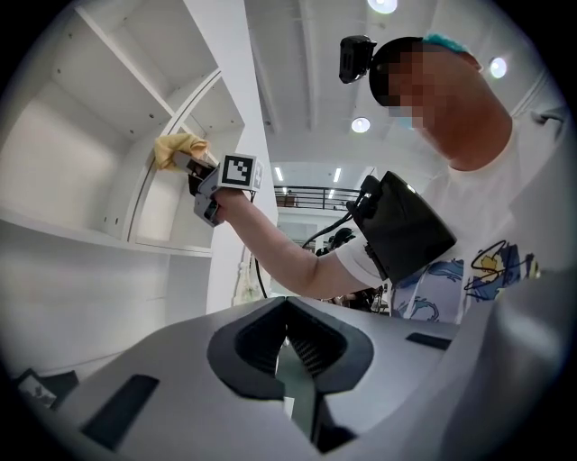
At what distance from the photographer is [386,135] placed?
11.456 feet

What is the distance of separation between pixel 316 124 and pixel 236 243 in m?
4.89

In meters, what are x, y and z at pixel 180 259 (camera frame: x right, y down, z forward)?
(-0.428, 0.118, 0.456)

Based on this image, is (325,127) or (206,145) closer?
(206,145)

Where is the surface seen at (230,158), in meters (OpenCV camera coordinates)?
(-0.103, -0.131, 0.217)

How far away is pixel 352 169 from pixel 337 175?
64.7 cm

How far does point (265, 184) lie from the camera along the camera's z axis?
1.64 meters

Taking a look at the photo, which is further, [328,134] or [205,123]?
[328,134]

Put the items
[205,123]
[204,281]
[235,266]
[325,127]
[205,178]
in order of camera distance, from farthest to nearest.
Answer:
[325,127], [235,266], [205,123], [204,281], [205,178]

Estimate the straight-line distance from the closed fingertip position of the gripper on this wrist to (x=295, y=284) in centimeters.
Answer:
19.5

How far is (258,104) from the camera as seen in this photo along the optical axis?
43.33 inches

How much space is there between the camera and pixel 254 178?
24.3 cm

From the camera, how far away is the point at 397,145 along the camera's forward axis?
361.4 centimetres

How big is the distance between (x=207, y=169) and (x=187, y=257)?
0.40m

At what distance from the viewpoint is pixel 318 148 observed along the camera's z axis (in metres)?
4.49

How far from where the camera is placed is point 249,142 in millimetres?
1101

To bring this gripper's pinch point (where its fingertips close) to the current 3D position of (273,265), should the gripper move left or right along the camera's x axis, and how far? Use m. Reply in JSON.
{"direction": "left", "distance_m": 0.038}

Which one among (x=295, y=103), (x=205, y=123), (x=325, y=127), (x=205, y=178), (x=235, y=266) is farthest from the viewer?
(x=325, y=127)

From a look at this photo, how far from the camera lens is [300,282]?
289mm

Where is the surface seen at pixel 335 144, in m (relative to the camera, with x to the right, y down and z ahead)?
(1.723, -3.104, 4.277)

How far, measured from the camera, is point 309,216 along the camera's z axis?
4.08 m

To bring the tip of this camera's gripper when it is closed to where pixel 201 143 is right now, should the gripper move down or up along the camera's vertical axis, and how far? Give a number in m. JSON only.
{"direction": "up", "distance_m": 0.234}

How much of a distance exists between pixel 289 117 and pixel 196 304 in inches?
208.95

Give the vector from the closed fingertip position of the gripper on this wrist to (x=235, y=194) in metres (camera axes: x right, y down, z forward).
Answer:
(-0.112, -0.126, 0.146)

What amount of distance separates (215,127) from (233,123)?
102 millimetres

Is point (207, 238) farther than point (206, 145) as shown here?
Yes

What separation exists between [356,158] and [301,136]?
2172 millimetres
